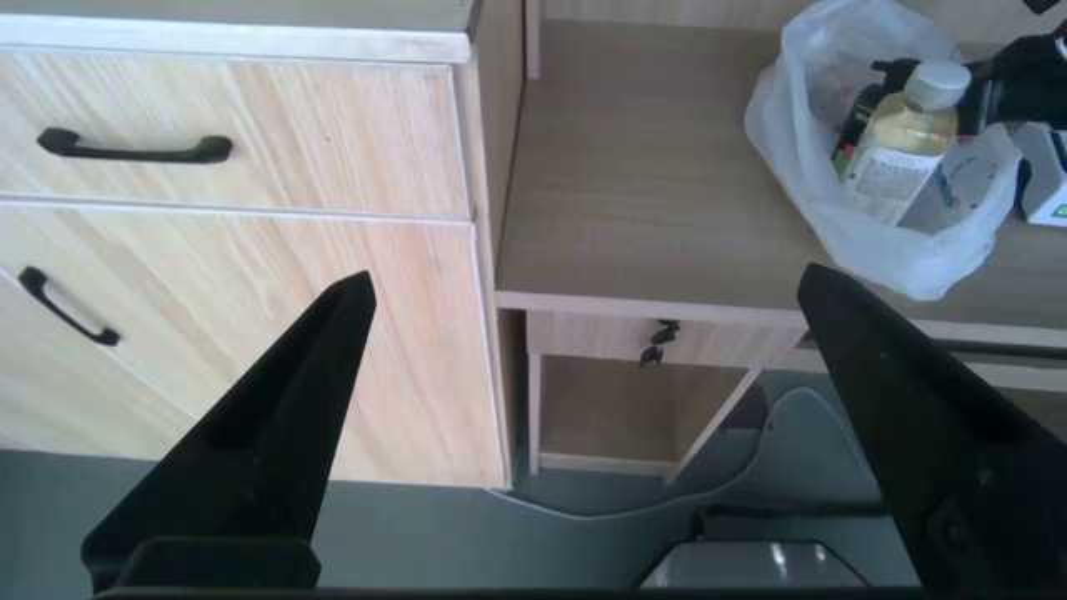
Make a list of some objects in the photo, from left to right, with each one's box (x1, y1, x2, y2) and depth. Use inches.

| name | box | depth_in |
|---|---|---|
| wooden drawer cabinet | [0, 50, 472, 218] | 14.2 |
| wooden drawer cabinet | [0, 205, 505, 485] | 21.3 |
| wooden drawer cabinet | [0, 278, 195, 458] | 32.6 |
| wooden drawer cabinet | [527, 312, 805, 367] | 23.6 |
| white plastic bag | [745, 0, 1022, 300] | 20.5 |
| white box | [1012, 125, 1067, 227] | 21.4 |

